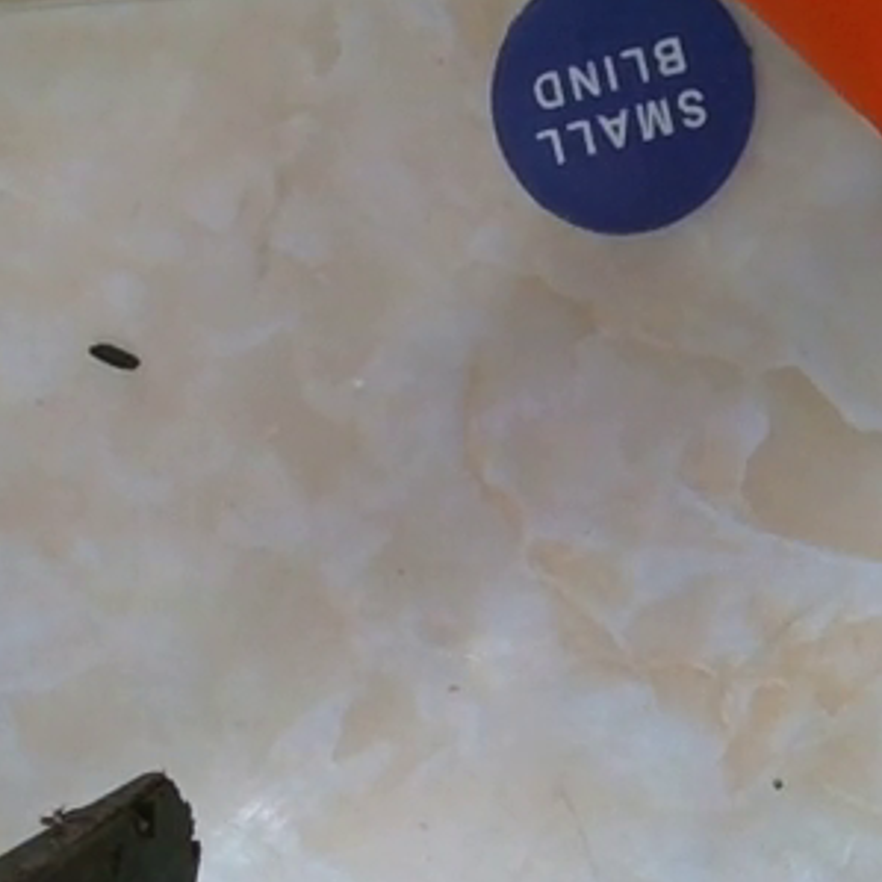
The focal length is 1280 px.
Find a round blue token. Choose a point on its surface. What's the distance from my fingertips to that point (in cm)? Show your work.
Where the fingertips would meet: pixel (554, 800), depth ≈ 14.9 cm
Round blue token: pixel (623, 95), depth ≈ 23.0 cm
Forward = object depth - fingertip depth = 23.0 - 14.9 = 8.1 cm
Right of the fingertips ≈ 1.3 cm
Down from the fingertips ≈ -11.7 cm
Distance = √(forward² + right² + down²) = √(8.1² + 1.3² + (-11.7)²) = 14.3 cm
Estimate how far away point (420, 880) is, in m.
0.257
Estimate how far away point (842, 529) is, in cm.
24.2
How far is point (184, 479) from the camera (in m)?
0.248
